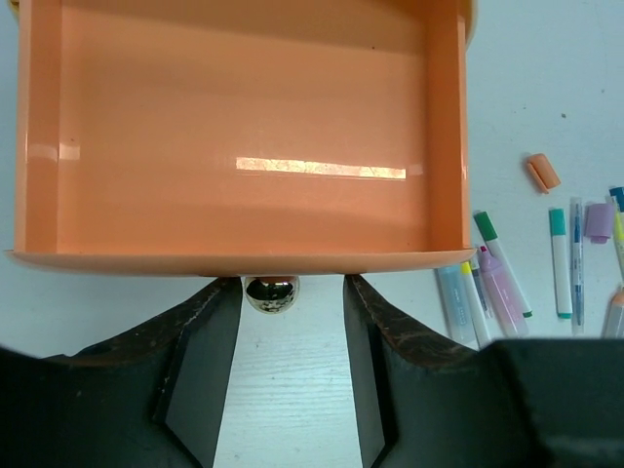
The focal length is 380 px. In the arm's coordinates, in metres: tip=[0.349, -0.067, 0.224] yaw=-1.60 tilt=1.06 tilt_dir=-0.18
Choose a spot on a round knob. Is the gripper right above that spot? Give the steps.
Round knob: pixel (271, 292)
Where the gripper would land: (290, 280)
Error right in the image ~ -0.006 m
Error up in the image ~ -0.005 m
Image right, in the arm's axes = (cos(yaw), sin(yaw)) = (cos(-1.60), sin(-1.60)) = (-0.029, -1.000)
Image up, in the arm's axes = (-sin(yaw), cos(yaw)) = (1.000, -0.029)
Move = error right * image right + error up * image up = -0.006 * (-0.029, -1.000) + (-0.005) * (1.000, -0.029) = (-0.005, 0.006) m
Target = tip + move = (0.349, -0.067) + (-0.005, 0.006) = (0.344, -0.061) m
Length of the move = sqrt((-0.005)**2 + 0.006**2) = 0.008 m
Lined up (within 0.02 m)? 0.008 < 0.02, so yes
